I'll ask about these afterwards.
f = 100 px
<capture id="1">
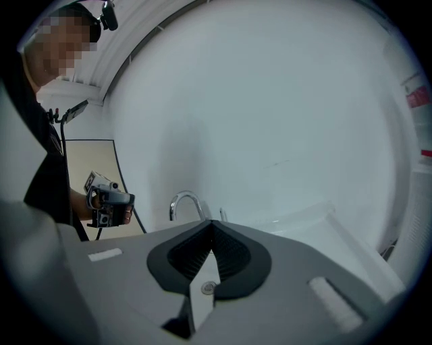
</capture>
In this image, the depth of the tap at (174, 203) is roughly 326 mm.
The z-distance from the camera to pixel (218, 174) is 428 mm.
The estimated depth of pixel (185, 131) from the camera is 466 mm.
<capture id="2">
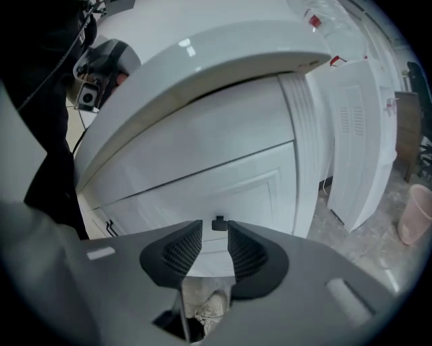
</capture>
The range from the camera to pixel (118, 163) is 141 mm.
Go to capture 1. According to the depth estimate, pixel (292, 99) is 278 mm from the camera.
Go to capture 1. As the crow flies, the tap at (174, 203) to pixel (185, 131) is 334 mm.
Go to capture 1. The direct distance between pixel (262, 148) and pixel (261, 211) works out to 249 mm.
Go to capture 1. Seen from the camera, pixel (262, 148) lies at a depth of 350 mm.
